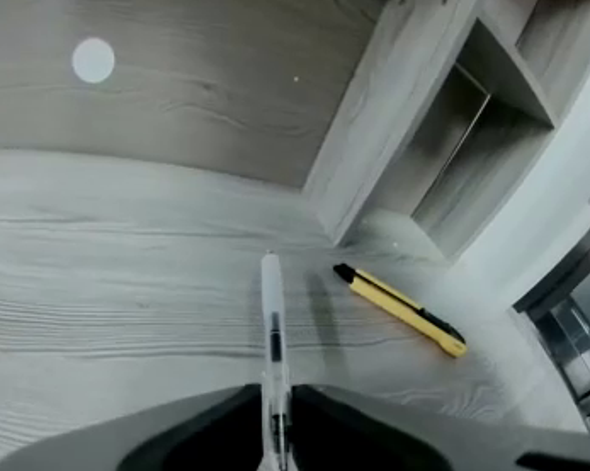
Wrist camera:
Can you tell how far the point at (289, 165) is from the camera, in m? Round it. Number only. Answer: 0.36
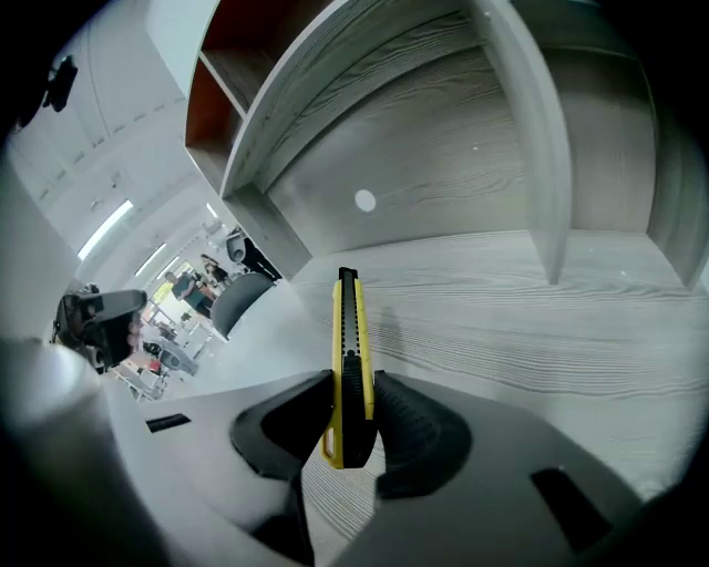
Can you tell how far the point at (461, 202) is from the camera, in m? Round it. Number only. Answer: 0.24
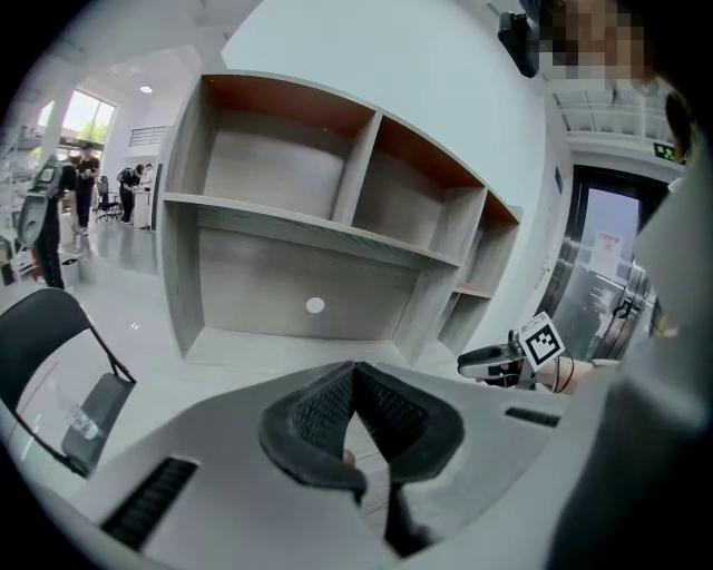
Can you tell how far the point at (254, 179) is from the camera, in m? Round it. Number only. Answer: 0.29
